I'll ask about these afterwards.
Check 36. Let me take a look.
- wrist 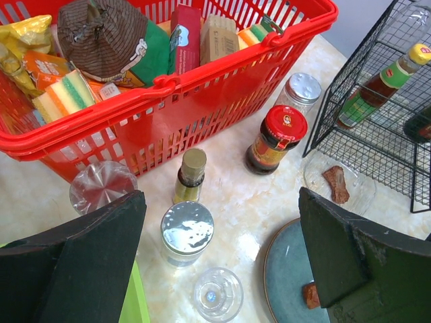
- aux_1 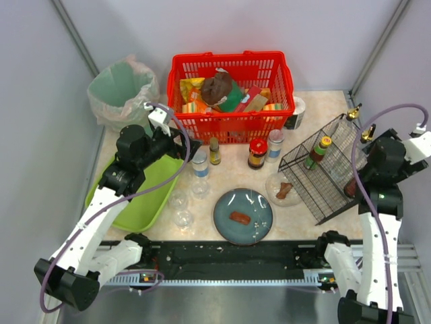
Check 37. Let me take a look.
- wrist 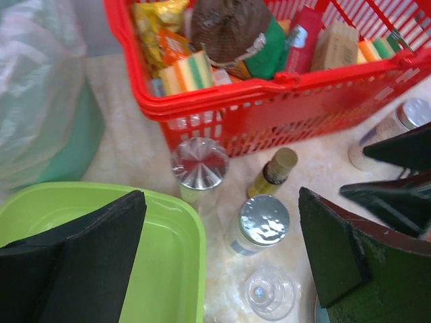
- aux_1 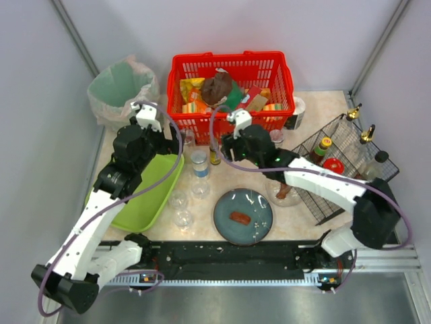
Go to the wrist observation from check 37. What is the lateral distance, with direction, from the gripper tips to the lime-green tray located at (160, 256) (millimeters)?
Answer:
91 mm left
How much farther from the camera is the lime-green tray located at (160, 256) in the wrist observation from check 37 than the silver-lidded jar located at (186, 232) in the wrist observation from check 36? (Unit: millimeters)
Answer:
121 mm
